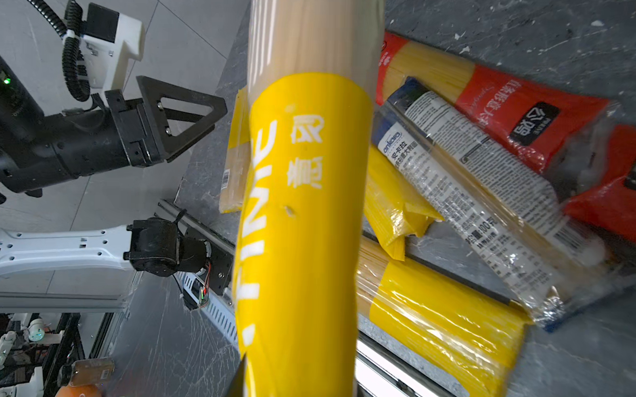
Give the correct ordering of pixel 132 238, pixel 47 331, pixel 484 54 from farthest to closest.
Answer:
pixel 47 331 > pixel 132 238 > pixel 484 54

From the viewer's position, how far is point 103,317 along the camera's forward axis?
78.2 centimetres

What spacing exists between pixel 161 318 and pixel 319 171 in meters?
0.687

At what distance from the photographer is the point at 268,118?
70mm

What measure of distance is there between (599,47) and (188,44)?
81.4 cm

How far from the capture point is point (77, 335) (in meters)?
0.885

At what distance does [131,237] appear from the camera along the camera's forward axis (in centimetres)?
42.5

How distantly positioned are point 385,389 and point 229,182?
407 mm

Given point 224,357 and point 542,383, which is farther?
point 224,357

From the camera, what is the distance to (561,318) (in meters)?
0.228

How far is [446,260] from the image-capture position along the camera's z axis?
305 mm

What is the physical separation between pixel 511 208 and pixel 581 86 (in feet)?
0.454

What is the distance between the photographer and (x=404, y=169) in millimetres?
322

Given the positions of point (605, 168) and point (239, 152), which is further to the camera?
point (239, 152)

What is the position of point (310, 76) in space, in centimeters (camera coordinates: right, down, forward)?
(-0.2, -2.9, 6.9)

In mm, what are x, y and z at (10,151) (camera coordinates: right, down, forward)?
(-260, -37, 209)

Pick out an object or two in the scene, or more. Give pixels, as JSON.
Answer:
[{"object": "long yellow-and-clear bag", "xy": [304, 214]}]

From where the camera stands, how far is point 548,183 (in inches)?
9.94
